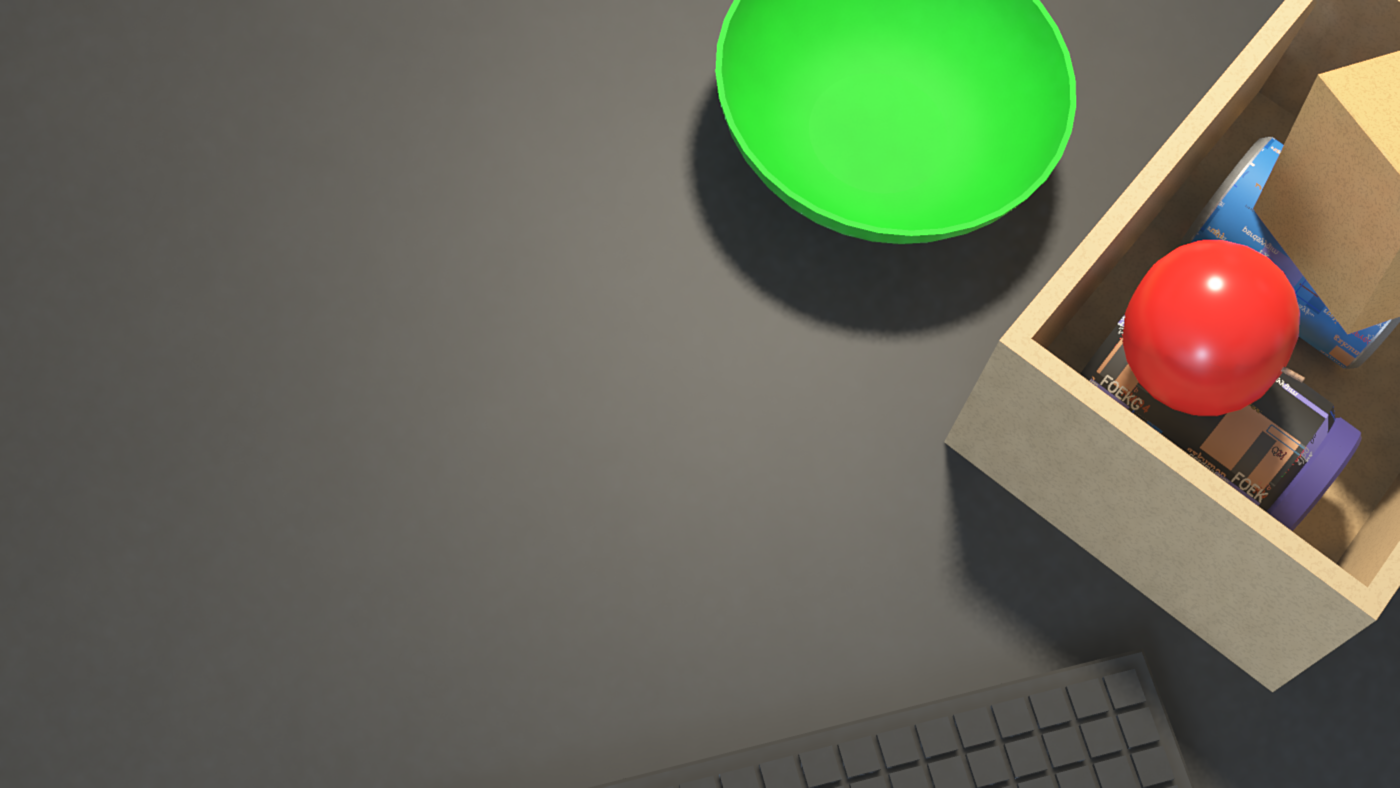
Prompt: Does the camera see pixel (821, 720) from a shorter distance than the bowl seen at (897, 109)? True or false?
Response: True

Prompt: what is distance of pixel (1154, 333) to the camera
(in cm) A rough figure will do. Digits only.
Response: 81

Prompt: Camera-to-pixel (1357, 452) range? (in cm) A rough figure will do. Digits only.
Response: 95

